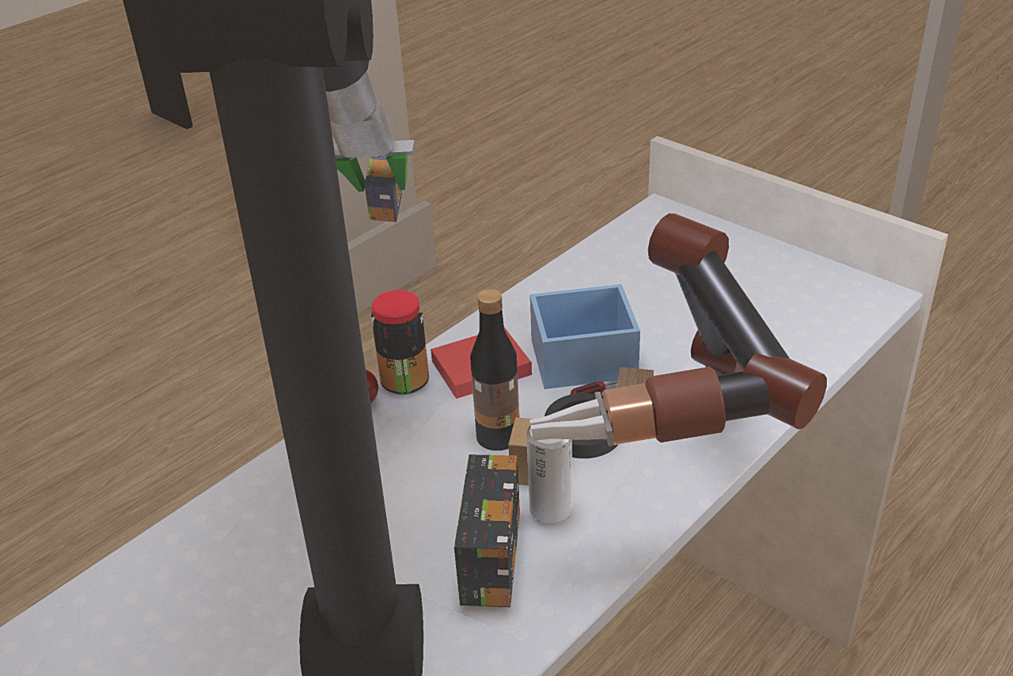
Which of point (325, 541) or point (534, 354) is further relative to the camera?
point (534, 354)

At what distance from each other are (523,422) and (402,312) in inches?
9.12

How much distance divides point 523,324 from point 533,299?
0.333 feet

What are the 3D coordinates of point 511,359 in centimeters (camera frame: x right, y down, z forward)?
(0.7, 2.8, 138.3)

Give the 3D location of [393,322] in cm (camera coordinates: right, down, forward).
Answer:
(-15.3, -2.1, 148.0)

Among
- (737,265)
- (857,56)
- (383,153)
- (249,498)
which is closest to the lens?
(383,153)

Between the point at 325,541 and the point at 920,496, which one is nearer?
the point at 325,541

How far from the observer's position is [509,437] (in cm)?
144.9

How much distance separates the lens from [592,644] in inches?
89.06

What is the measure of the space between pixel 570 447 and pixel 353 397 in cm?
50.0

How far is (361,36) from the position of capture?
104.7cm

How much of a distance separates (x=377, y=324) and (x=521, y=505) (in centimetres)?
32.4

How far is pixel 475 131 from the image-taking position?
417.0 centimetres

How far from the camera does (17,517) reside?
262.5cm

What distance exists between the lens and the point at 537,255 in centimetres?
345.8

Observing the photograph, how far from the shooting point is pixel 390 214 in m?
1.30

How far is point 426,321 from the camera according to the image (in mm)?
3196

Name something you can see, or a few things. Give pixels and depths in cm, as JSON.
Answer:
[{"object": "box", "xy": [487, 531], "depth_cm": 121.0}, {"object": "can", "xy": [549, 479], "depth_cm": 129.7}]
